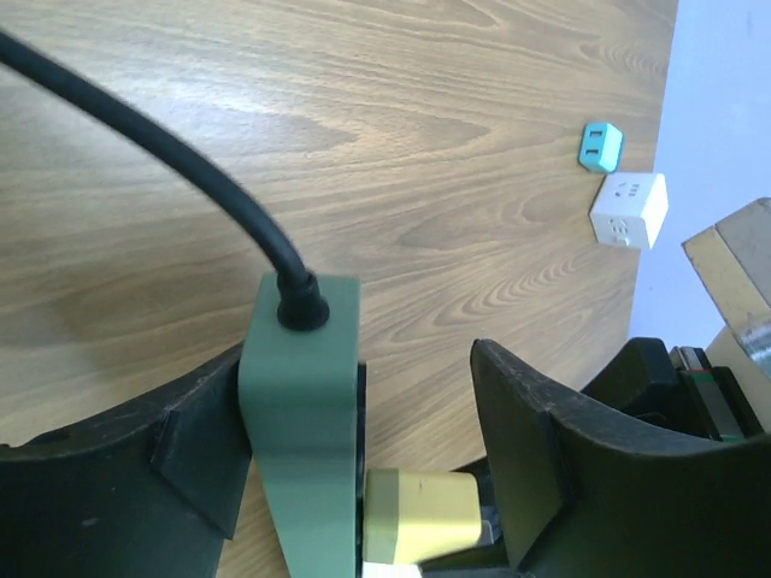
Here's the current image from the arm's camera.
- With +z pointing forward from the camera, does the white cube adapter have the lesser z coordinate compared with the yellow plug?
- No.
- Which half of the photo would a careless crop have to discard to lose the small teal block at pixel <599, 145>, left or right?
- Right.
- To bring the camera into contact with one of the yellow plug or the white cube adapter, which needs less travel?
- The yellow plug.
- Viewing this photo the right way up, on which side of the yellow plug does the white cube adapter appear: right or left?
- Right.
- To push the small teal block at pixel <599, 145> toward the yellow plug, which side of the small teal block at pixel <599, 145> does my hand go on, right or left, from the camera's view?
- Right.
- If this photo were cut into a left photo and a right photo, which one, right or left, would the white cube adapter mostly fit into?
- Right.
